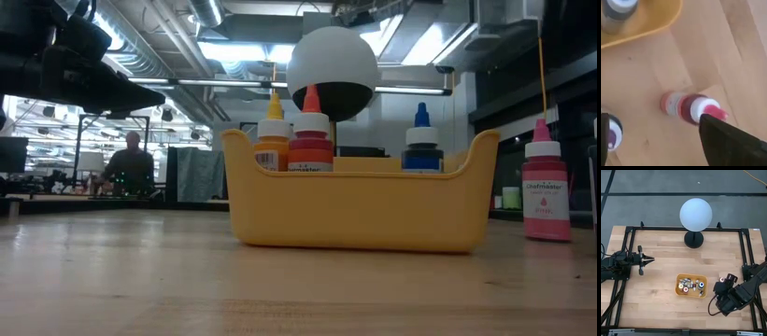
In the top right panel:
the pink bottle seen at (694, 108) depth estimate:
0.21 m
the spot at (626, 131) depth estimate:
0.26 m
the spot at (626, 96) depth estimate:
0.26 m
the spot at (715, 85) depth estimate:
0.32 m
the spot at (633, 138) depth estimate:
0.27 m
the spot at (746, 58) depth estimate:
0.35 m
